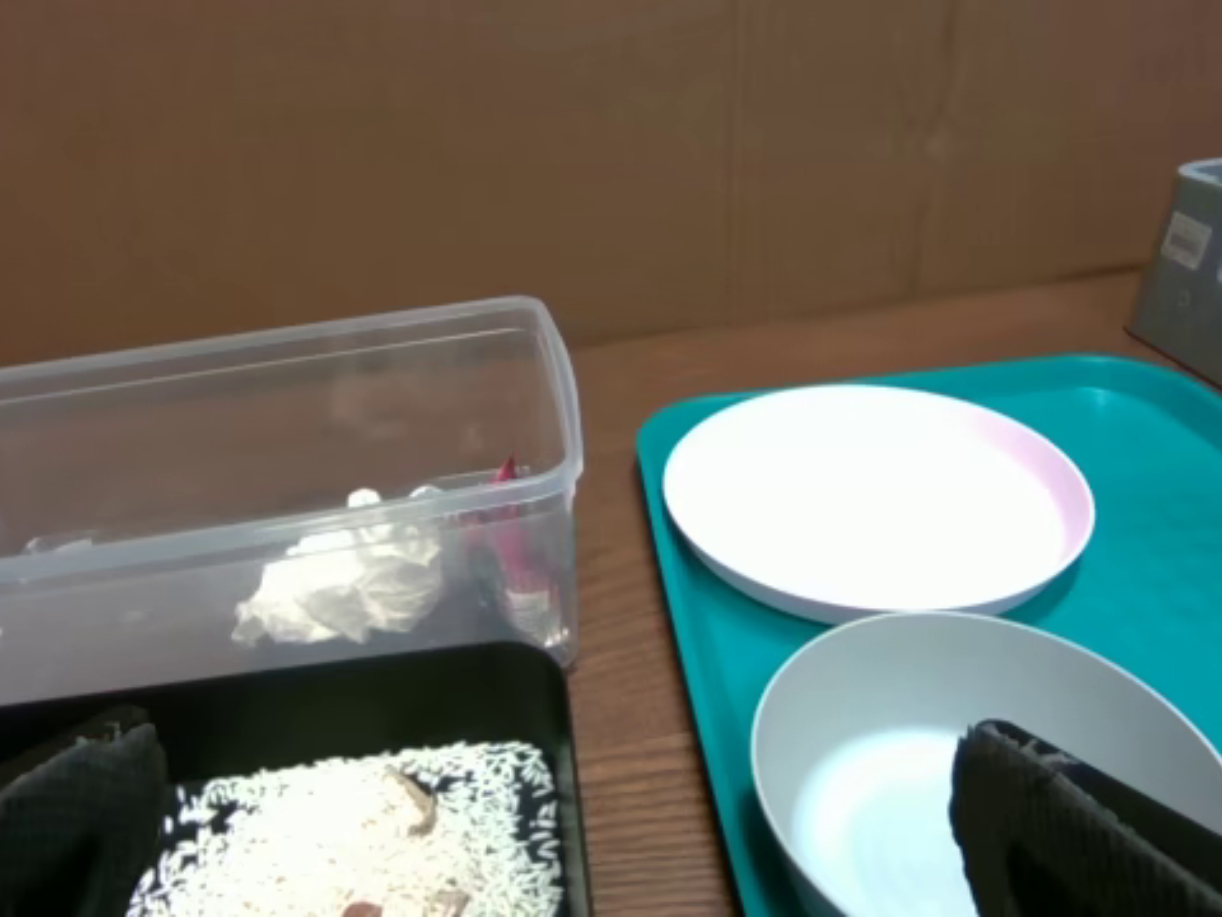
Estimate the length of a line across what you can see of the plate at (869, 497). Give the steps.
Physical span ~ 18.0 cm
Edges: (668, 503), (1090, 503)
Span in pixels = 1090 - 668 = 422 px
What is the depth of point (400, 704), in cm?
29.0
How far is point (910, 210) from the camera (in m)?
0.586
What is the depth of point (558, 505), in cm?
27.6
